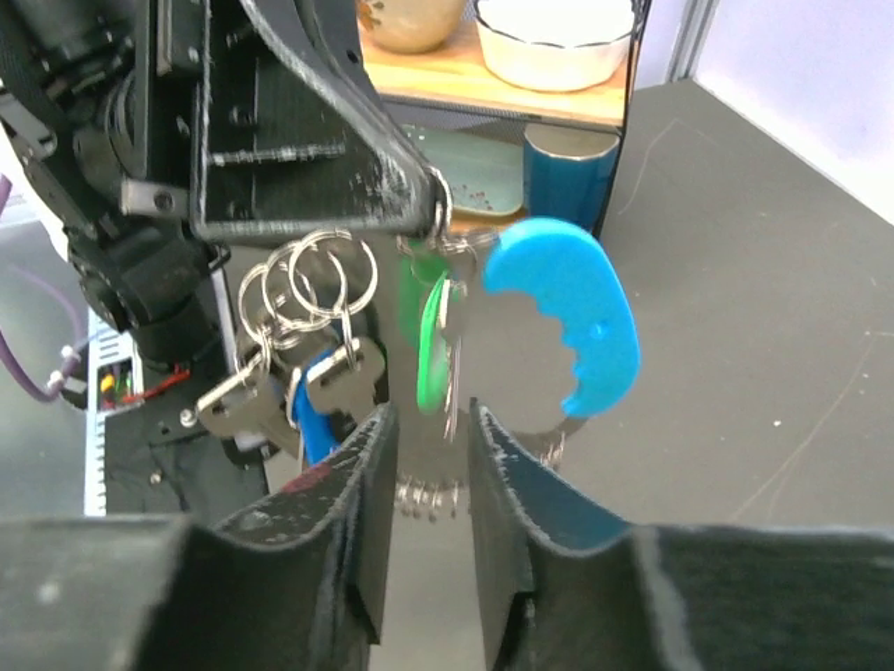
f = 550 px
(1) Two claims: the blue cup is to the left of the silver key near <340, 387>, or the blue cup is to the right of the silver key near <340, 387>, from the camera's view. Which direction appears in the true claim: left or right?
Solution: Right.
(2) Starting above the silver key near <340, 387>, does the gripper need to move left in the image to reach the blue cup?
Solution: No.
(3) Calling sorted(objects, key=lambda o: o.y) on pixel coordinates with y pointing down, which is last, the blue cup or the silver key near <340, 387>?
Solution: The silver key.
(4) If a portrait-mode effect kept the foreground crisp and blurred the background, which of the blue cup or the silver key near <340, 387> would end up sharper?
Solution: The silver key.
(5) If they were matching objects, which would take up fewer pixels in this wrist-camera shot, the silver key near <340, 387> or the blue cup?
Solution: The blue cup.
